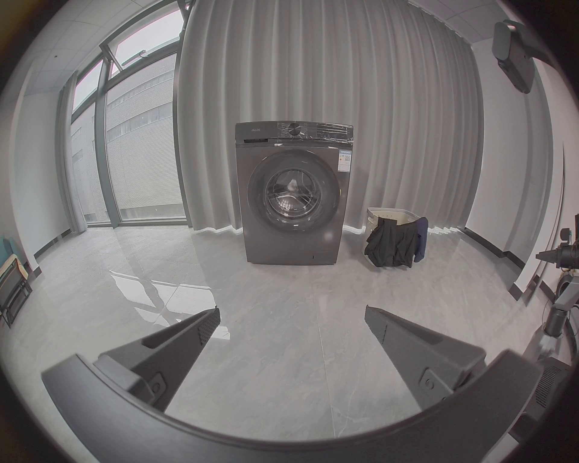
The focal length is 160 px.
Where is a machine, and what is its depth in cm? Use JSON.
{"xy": [292, 164], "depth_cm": 74.2}
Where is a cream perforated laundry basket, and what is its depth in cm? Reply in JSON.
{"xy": [403, 216], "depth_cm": 105.7}
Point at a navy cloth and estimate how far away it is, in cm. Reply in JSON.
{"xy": [423, 222], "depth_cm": 82.2}
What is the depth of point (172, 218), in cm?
162.4
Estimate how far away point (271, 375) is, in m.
0.432
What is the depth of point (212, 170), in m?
1.220
